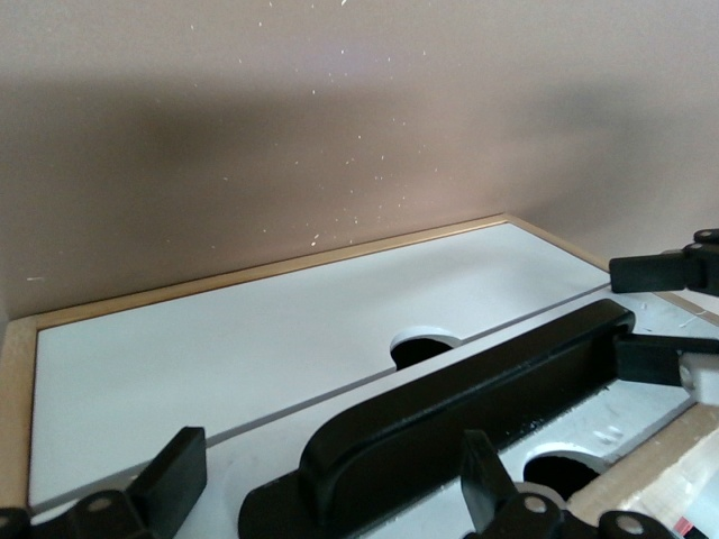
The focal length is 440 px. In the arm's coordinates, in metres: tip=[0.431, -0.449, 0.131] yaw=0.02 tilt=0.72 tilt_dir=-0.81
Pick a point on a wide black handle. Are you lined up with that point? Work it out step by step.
Wide black handle: at (472, 393)
Going straight down, the gripper lands at: (335, 438)
Offset right in the image ≈ 0.045 m
Offset up in the image ≈ 0.019 m
Image right, in the arm's axes = (cos(yaw), sin(yaw)) = (cos(0.02), sin(0.02)) = (1.000, 0.020)
Image up, in the arm's axes = (-sin(yaw), cos(yaw)) = (-0.020, 1.000)
Move = offset right × image right + offset up × image up = 0.045 × (1.000, 0.020) + 0.019 × (-0.020, 1.000) = (0.045, 0.020) m
Goal = tip + move = (0.431, -0.449) + (0.045, 0.020) = (0.476, -0.429) m
Distance to move = √(0.045² + 0.020²) = 0.049 m
Lined up (within 0.02 m)? 0.049 ≥ 0.02, so no
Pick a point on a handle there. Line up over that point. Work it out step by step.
Handle there: at (333, 494)
Going straight down, the gripper lands at: (335, 438)
Offset right in the image ≈ -0.015 m
Offset up in the image ≈ 0.014 m (as if seen from straight overhead; perspective puts the point's pixel below the landing spot)
Image right, in the arm's axes = (cos(yaw), sin(yaw)) = (cos(0.02), sin(0.02)) = (1.000, 0.020)
Image up, in the arm's axes = (-sin(yaw), cos(yaw)) = (-0.020, 1.000)
Move = offset right × image right + offset up × image up = -0.015 × (1.000, 0.020) + 0.014 × (-0.020, 1.000) = (-0.015, 0.014) m
Goal = tip + move = (0.431, -0.449) + (-0.015, 0.014) = (0.416, -0.435) m
Distance to move = √((-0.015)² + 0.014²) = 0.021 m
Lined up to begin with (within 0.02 m)? 0.021 ≥ 0.02, so no
